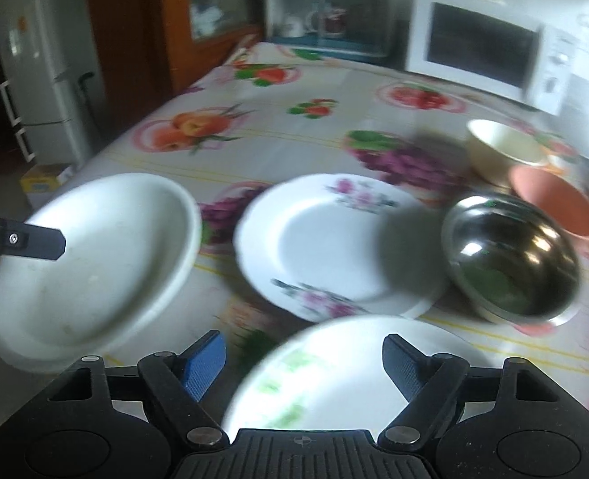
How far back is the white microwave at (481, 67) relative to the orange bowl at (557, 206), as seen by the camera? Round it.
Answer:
36 cm
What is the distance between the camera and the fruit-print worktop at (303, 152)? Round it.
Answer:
41 cm
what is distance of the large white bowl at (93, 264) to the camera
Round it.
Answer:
28 cm
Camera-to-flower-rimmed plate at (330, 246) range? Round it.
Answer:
28 cm
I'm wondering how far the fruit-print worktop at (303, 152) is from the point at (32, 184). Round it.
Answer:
132 cm
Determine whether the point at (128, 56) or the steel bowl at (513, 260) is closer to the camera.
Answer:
the steel bowl at (513, 260)
